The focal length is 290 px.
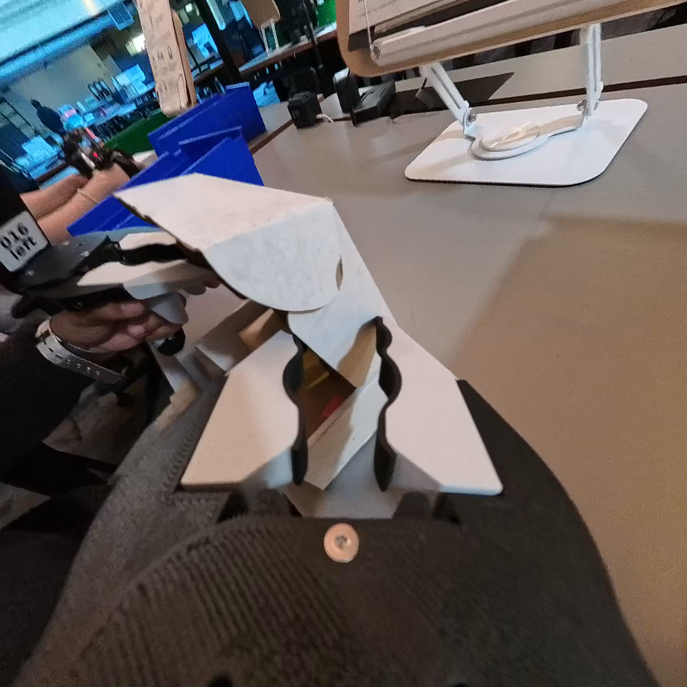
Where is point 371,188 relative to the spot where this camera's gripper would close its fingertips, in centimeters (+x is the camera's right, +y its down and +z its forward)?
(4.1, -21.4, 27.2)

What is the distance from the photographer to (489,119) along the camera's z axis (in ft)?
1.347

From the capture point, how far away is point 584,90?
379 millimetres

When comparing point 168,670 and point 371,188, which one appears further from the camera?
point 371,188

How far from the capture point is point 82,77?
14.196ft

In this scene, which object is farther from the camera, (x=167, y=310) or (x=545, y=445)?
(x=167, y=310)

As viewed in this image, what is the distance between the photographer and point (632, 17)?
2.010 meters

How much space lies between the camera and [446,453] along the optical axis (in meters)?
0.069

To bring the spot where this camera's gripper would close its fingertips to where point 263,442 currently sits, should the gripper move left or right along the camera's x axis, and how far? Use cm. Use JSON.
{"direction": "left", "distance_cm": 2.0}

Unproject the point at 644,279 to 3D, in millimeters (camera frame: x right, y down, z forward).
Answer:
(215, -46, 206)

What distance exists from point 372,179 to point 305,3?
2.369 metres

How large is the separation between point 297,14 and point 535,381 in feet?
9.694

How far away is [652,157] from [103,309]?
1.650ft

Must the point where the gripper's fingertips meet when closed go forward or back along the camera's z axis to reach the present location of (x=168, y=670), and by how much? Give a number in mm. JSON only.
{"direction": "back", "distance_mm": 115}

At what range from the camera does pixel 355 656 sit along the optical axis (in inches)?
1.52

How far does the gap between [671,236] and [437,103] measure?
1.537ft

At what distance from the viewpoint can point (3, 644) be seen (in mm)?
178

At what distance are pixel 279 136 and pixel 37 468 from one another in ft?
2.749

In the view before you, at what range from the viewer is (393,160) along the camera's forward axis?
0.450 meters

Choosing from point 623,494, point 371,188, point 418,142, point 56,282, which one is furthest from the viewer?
point 418,142

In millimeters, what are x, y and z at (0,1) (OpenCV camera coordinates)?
(-4366, -4348, 3666)

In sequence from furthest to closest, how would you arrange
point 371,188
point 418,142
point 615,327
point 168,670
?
point 418,142 → point 371,188 → point 615,327 → point 168,670

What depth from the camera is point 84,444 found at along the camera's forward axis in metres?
1.388

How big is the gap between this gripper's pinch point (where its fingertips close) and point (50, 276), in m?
0.233

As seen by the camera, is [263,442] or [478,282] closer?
[263,442]

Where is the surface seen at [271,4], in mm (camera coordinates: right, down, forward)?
(-491, -2307, 1962)

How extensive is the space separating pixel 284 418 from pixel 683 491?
19.8 centimetres
